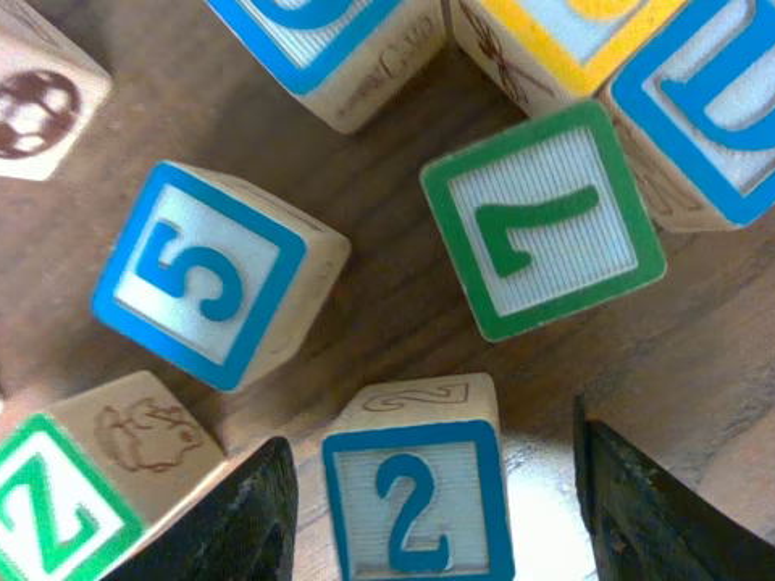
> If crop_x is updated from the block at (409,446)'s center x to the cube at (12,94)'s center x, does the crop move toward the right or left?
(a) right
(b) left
b
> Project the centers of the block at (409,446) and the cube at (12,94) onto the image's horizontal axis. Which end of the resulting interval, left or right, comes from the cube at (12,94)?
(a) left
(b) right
a
